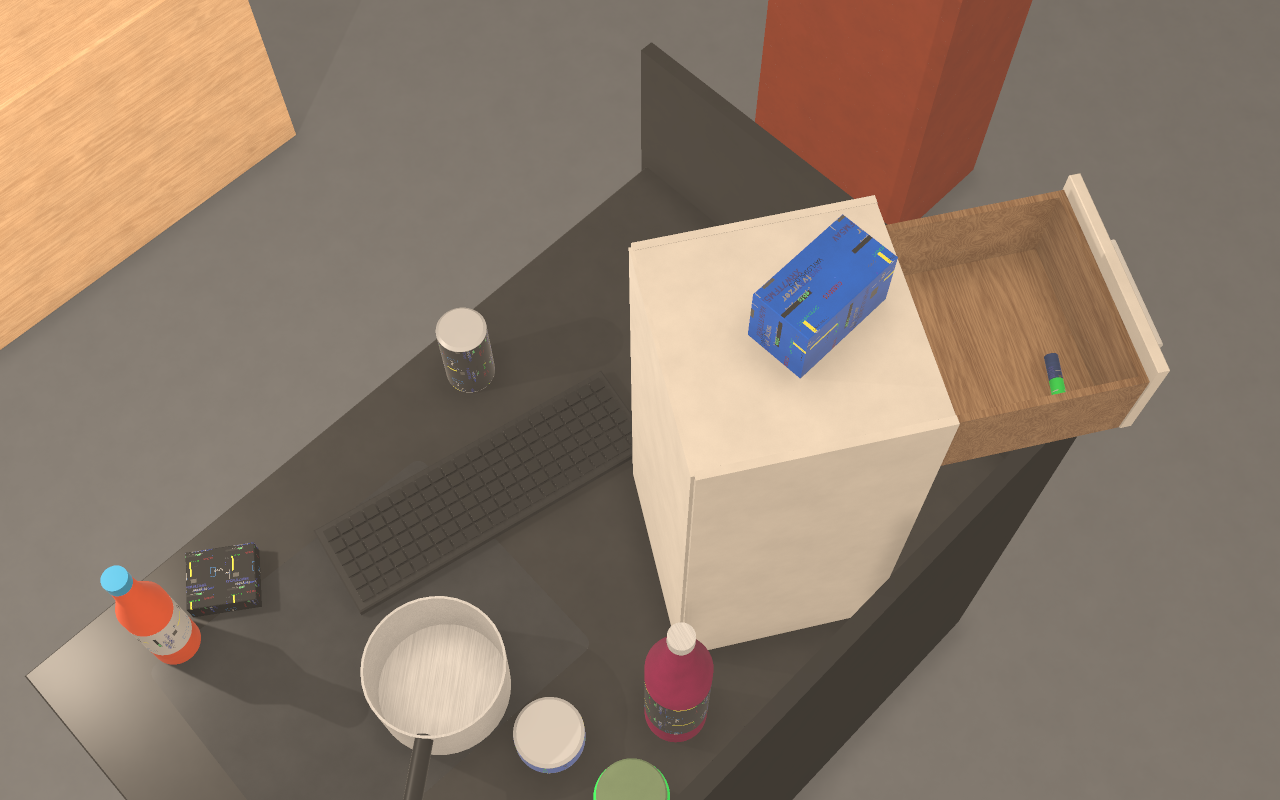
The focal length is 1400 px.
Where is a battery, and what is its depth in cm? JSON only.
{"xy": [1054, 373], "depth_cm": 143.4}
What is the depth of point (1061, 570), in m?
2.427
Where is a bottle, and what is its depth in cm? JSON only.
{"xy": [677, 684], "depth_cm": 150.5}
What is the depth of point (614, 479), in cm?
184.6
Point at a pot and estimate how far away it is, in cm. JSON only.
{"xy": [436, 679], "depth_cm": 172.1}
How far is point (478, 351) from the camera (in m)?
1.815
